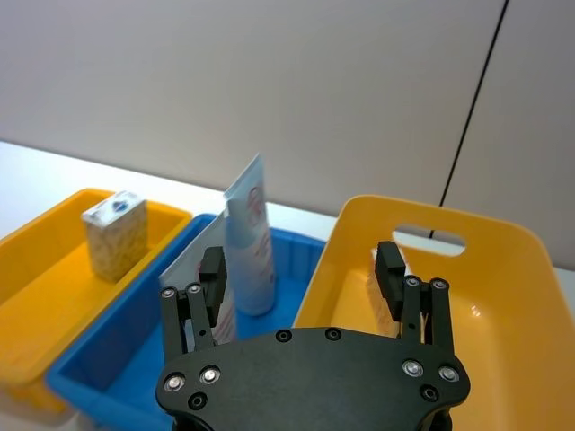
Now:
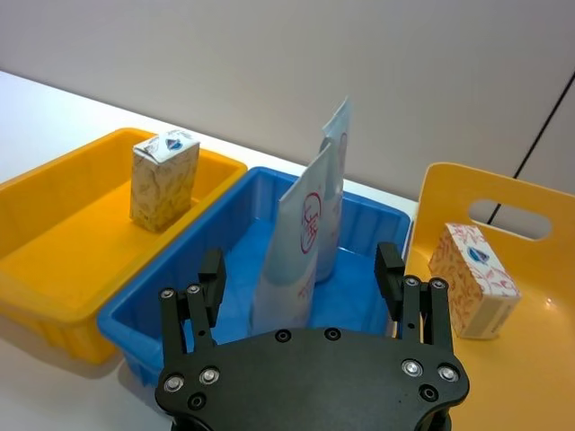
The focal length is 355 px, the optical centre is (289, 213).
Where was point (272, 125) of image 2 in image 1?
[226, 165]
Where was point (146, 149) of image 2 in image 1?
[94, 214]
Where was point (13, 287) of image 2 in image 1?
out of view
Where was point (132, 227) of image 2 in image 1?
[93, 280]
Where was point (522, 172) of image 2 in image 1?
[449, 190]
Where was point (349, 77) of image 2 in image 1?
[284, 120]
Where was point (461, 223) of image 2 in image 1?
hidden
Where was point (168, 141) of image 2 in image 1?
[114, 204]
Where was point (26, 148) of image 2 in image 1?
[1, 212]
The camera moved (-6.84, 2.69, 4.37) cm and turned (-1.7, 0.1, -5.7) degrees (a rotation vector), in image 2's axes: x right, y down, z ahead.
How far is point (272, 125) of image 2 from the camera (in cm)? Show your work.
In image 1: (226, 165)
Lens distortion: small
Without the rotation = (226, 165) rotated by (1.7, -0.1, 5.7) degrees = (231, 148)
Shift in x = 231 - 272 = -41 px
Pixels from centre = 231 - 289 = -58 px
Depth = (focal length * move right - pixels from centre * move ahead) / shift = (355 * (-6.84) - (-58) * 4.37) / (-41) = (-2428.2 - (-253.46)) / (-41) = -2174.74 / (-41) = 53.0 cm
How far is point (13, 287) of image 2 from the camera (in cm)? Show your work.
In image 1: out of view, so can't triangulate
Estimated depth: about 22.0 cm
